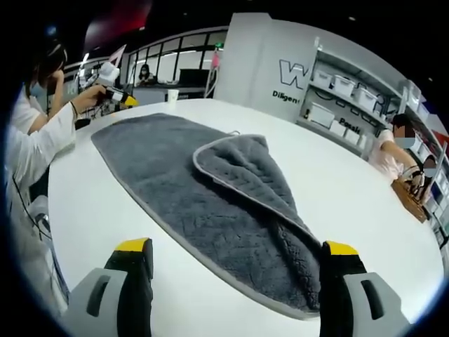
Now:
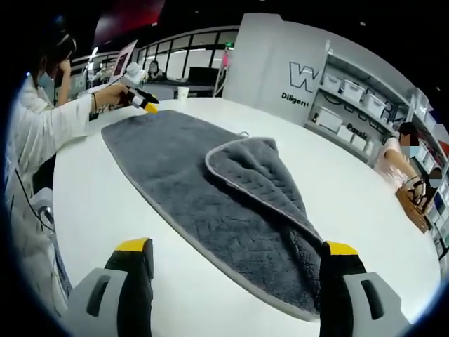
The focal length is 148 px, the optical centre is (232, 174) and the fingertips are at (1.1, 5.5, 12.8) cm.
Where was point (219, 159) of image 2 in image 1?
[206, 157]
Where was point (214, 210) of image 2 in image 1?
[200, 207]
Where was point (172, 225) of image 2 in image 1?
[159, 223]
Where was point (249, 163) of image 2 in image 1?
[237, 160]
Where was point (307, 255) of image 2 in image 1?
[297, 251]
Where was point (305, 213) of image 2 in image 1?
[295, 208]
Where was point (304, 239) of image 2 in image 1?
[293, 234]
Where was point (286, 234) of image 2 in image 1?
[274, 230]
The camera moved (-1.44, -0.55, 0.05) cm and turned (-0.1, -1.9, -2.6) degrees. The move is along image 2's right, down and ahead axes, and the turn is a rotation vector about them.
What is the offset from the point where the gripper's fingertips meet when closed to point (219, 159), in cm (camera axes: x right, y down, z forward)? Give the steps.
Same point in image 1: (206, 157)
Lens distortion: small
With the camera's turn undone = (206, 157) rotated by (0.1, 1.9, 2.6) degrees = (212, 156)
Parallax in x = 212 - 219 = -7 px, too small to triangulate
Estimated depth ~ 27.0 cm
Right of the camera = (x - centre x) * depth / focal length = (219 - 232) * 27.0 / 148 = -2.4 cm
Down from the camera = (y - centre y) * depth / focal length = (159 - 174) * 27.0 / 148 = -2.7 cm
Offset = (right, down, depth) - fingertips = (-2.4, -2.7, 27.0) - (1.1, 5.5, 12.8) = (-3.5, -8.2, 14.2) cm
Between the fingers? no
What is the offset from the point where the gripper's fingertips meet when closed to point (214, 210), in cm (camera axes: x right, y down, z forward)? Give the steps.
Same point in image 1: (200, 207)
Lens distortion: too large to triangulate
Estimated depth ~ 19.6 cm
Right of the camera = (x - centre x) * depth / focal length = (214 - 232) * 19.6 / 148 = -2.4 cm
Down from the camera = (y - centre y) * depth / focal length = (210 - 174) * 19.6 / 148 = 4.8 cm
Offset = (right, down, depth) - fingertips = (-2.4, 4.8, 19.6) - (1.1, 5.5, 12.8) = (-3.5, -0.7, 6.8) cm
Between the fingers? no
